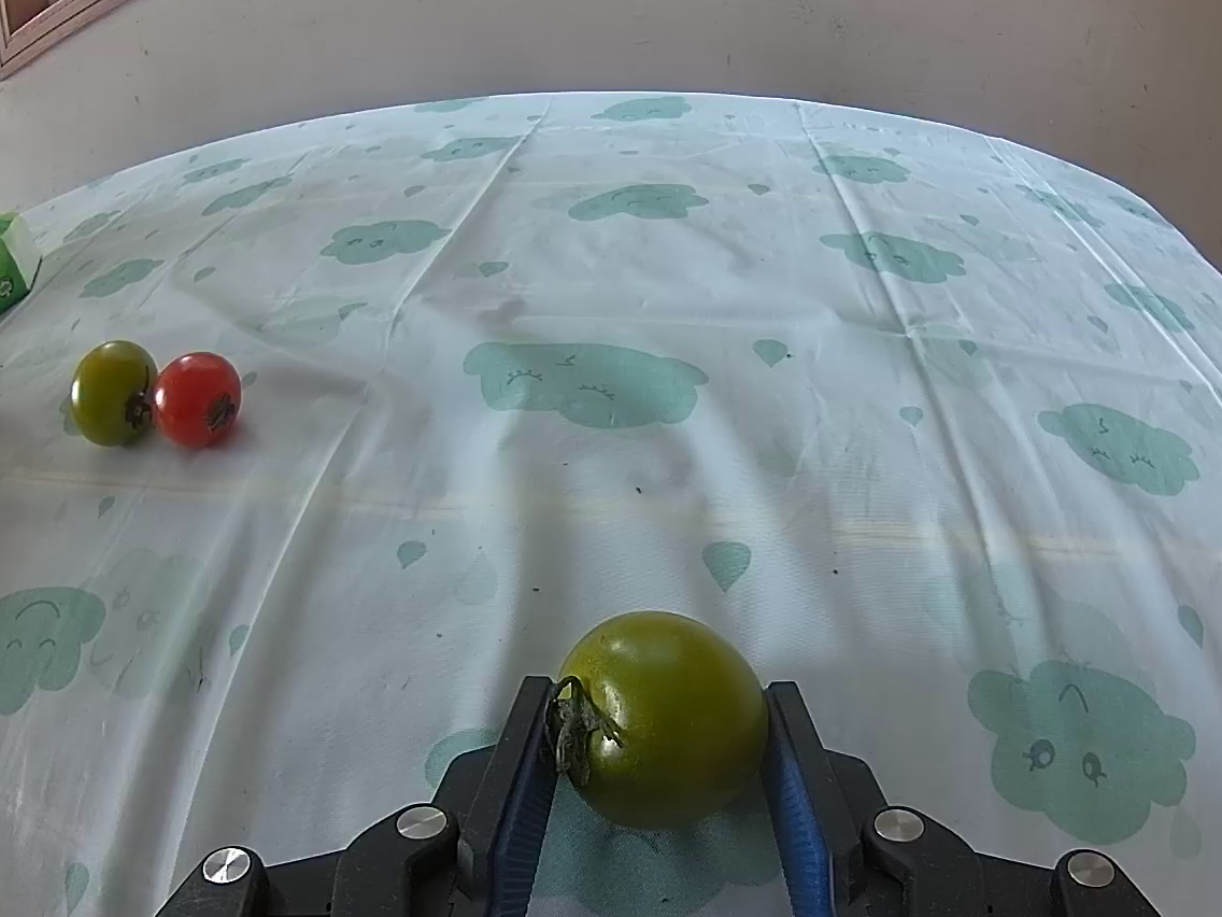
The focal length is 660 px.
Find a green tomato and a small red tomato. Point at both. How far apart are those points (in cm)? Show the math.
Green tomato: at (662, 713), depth ≈ 9.6 cm
Small red tomato: at (196, 401), depth ≈ 16.3 cm
Gap in the image plane ≈ 15.5 cm
Depth gap = 16.3 - 9.6 = 6.7 cm
Straight-line distance = √(gap in the image plane² + depth gap²) = √(15.5² + 6.7²) = 16.9 cm
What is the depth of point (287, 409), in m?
0.187
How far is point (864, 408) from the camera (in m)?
0.191
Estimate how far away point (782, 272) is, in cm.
24.3
